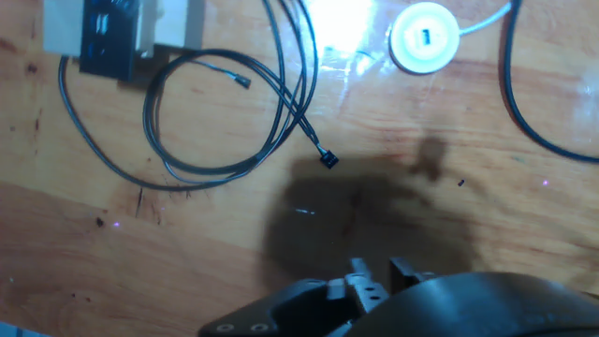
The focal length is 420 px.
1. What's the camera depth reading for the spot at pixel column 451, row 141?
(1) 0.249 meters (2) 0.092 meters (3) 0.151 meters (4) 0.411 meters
(4)
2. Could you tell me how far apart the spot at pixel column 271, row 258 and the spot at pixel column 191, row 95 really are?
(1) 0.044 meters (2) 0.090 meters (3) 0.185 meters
(3)
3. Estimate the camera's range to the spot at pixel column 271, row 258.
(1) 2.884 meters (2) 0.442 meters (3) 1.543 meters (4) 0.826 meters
(2)
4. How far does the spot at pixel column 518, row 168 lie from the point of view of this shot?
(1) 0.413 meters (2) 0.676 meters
(1)
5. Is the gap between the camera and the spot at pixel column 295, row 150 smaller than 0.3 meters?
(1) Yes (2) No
(2)
